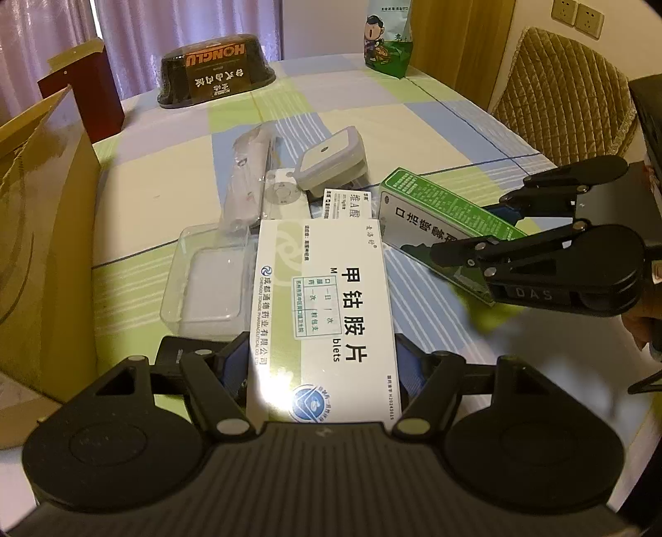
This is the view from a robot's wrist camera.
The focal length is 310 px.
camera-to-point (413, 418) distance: 63 millimetres
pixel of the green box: (439, 215)
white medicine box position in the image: (323, 310)
